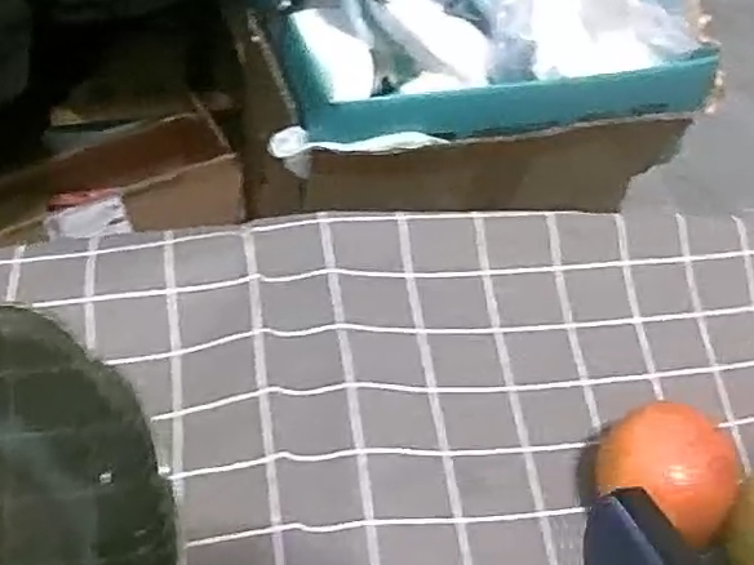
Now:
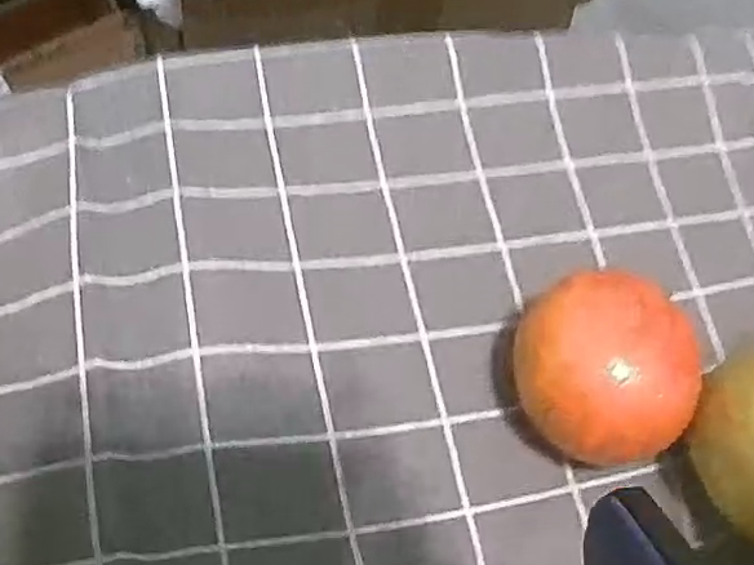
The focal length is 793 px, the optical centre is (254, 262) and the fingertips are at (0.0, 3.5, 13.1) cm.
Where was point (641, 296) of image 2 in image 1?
[694, 419]
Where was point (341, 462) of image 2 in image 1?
[466, 540]
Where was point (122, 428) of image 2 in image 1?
[299, 507]
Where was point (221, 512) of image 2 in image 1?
out of view
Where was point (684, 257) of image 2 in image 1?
[724, 395]
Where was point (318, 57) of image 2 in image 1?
[448, 223]
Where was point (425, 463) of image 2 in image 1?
[527, 545]
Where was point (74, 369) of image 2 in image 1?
[262, 459]
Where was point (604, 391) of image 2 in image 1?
[665, 490]
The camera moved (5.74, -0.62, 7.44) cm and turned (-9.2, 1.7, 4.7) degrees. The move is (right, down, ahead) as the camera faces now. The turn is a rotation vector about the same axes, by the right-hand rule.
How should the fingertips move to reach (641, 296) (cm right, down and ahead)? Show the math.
Same point in image 1: (694, 419)
Lens distortion: too large to triangulate
Estimated depth ≈ 23.0 cm
Right of the camera ≈ 12.3 cm
Down from the camera ≈ 1.1 cm
From the fingertips = (right, down, depth) - fingertips = (12.3, 1.1, 23.0) - (0.0, 3.5, 13.1) = (12.3, -2.4, 9.9) cm
If I closed now, would that point be between the fingertips? no
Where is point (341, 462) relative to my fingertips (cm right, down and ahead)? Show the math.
Same point in image 1: (466, 540)
Lens distortion: too large to triangulate
Estimated depth ≈ 24.8 cm
Right of the camera ≈ 2.8 cm
Down from the camera ≈ 6.4 cm
From the fingertips = (right, down, depth) - fingertips = (2.8, 6.4, 24.8) - (0.0, 3.5, 13.1) = (2.8, 2.9, 11.7) cm
If I closed now, would that point be between the fingertips? no
